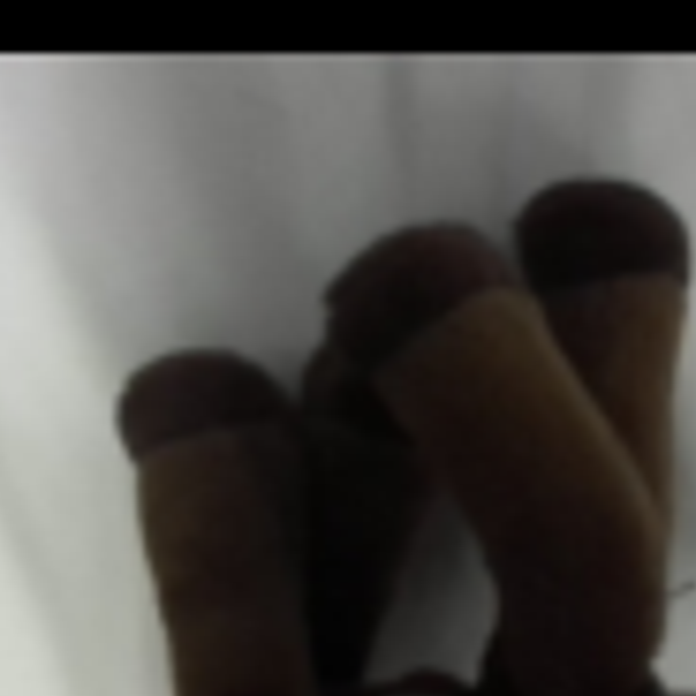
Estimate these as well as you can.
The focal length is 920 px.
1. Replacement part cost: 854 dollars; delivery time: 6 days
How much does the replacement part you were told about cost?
854 dollars
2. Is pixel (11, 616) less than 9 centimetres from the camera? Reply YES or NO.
NO
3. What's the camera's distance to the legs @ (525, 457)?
around 11.5 centimetres
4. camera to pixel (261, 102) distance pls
around 19.2 centimetres
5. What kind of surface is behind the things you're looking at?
It is a plain white or light grey surface with soft shadows on it.
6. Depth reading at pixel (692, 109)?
around 18.8 centimetres
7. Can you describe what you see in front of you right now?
I see several soft-looking brown, tube-shaped parts with darker rounded ends, a bit like the legs of a stuffed toy. They are dim and blurry against a pale background, and a black band runs across the top of the view.
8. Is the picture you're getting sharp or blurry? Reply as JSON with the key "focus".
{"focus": "blurry"}
